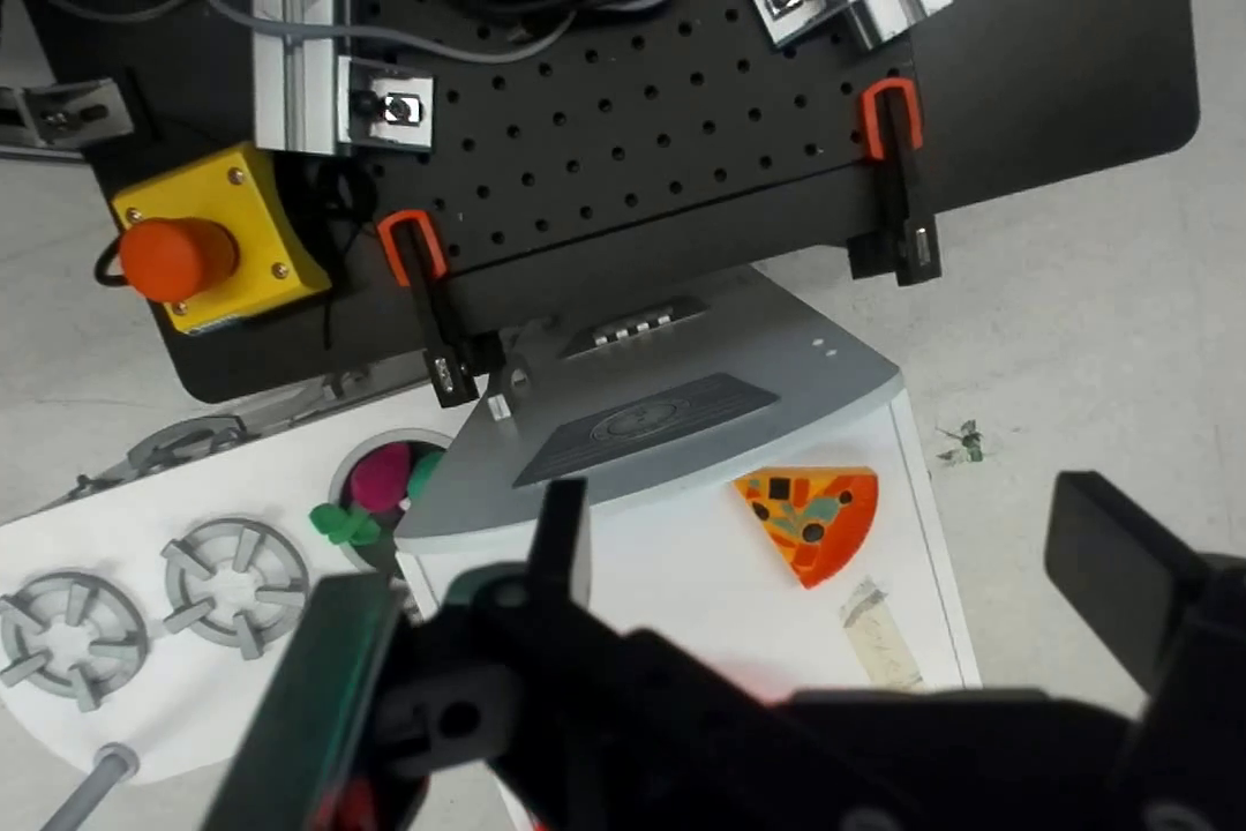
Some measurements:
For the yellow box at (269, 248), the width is 8 centimetres.
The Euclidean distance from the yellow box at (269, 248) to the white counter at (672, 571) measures 26 centimetres.
